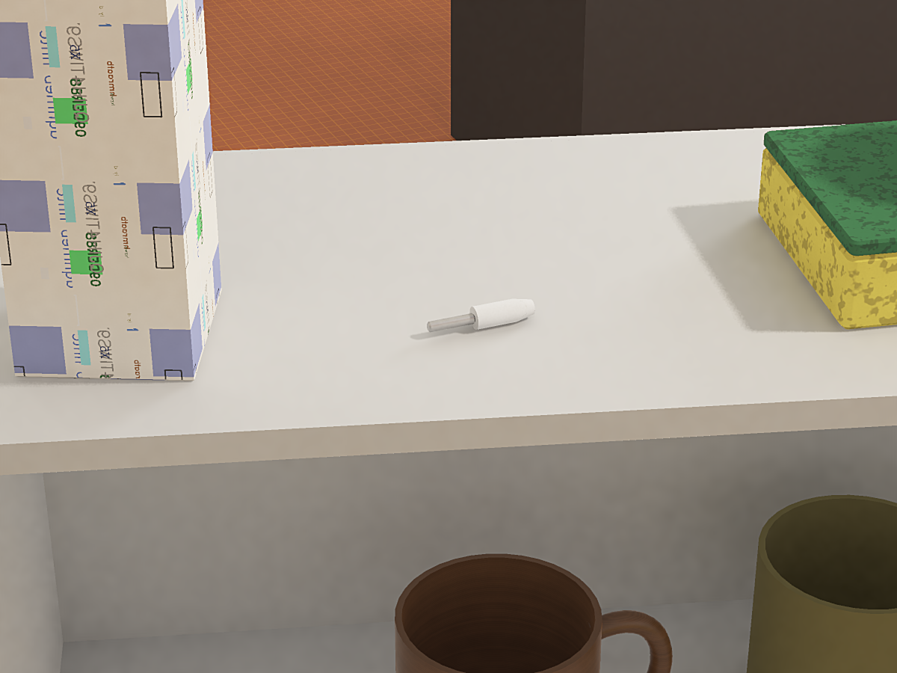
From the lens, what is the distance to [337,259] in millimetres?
786

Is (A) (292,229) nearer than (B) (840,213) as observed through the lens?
No

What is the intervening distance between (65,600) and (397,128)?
111.55 inches

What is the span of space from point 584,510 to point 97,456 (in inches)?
14.16

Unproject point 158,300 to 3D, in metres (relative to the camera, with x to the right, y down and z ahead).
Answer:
(-0.099, -0.012, 0.691)

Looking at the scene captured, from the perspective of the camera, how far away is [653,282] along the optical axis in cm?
77.0

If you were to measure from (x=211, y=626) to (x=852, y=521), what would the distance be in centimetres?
31.5

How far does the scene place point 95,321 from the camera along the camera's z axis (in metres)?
0.696

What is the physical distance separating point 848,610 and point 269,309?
292 mm

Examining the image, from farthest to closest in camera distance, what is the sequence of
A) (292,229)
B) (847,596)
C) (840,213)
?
(847,596) → (292,229) → (840,213)

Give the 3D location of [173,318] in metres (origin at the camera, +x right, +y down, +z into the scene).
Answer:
(-0.094, -0.006, 0.694)

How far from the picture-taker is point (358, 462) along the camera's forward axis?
957 mm

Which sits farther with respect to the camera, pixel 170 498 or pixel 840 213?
pixel 170 498

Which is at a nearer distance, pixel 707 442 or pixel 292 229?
pixel 292 229

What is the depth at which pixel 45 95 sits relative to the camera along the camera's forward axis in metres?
0.655

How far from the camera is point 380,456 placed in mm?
956

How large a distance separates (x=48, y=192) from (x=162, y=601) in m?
0.360

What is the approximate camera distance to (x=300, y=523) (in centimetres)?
97.1

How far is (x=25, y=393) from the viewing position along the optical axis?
70.0cm

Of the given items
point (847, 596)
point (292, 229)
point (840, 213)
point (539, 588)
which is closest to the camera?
point (840, 213)

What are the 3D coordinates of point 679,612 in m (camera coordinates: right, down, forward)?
(0.116, 0.138, 1.012)

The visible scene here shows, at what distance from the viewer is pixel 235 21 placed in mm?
4247

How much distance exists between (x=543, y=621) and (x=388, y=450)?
0.250 m
